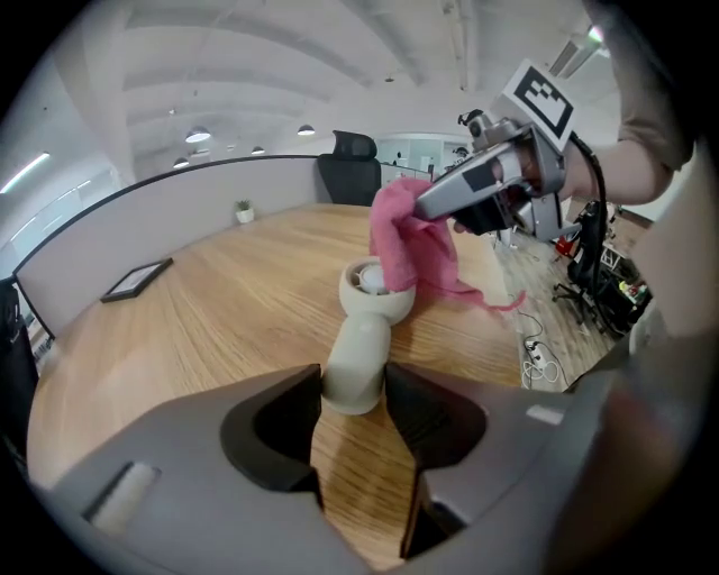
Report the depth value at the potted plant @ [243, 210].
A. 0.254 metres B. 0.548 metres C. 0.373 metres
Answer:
B
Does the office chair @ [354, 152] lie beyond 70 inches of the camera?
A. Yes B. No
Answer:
B
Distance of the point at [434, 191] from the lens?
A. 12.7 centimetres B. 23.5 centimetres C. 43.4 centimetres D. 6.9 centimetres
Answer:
A
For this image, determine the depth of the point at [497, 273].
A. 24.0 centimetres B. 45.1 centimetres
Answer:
A
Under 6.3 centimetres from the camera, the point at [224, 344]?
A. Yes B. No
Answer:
B
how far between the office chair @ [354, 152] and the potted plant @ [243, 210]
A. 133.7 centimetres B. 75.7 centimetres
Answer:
B
